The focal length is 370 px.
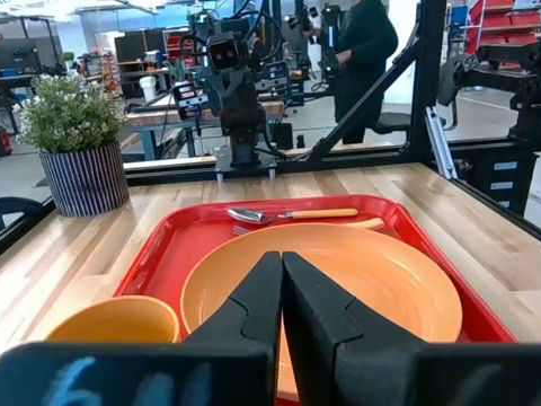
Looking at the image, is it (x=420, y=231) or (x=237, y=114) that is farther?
(x=237, y=114)

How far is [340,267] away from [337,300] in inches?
14.45

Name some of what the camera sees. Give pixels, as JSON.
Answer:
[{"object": "plate", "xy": [339, 276]}]

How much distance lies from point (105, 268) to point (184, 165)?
0.392 metres

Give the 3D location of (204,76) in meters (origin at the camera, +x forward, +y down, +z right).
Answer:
(0.591, -0.207, -0.108)

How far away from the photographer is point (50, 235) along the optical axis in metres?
0.579

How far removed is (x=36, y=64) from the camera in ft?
14.103

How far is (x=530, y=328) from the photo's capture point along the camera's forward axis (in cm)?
33.3

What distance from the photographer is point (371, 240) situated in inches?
17.11

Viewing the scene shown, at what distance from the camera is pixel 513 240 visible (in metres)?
0.475

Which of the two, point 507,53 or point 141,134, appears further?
point 141,134

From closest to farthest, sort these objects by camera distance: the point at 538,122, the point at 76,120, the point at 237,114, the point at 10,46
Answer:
the point at 76,120 < the point at 237,114 < the point at 538,122 < the point at 10,46

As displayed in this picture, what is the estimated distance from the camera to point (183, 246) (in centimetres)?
51.4

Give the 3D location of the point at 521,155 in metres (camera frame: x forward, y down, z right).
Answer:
(0.796, -0.101, 0.529)

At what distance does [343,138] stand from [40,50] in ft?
15.949

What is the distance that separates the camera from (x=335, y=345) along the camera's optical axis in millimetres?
61

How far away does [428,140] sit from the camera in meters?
0.764

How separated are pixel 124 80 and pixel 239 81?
4.147 m
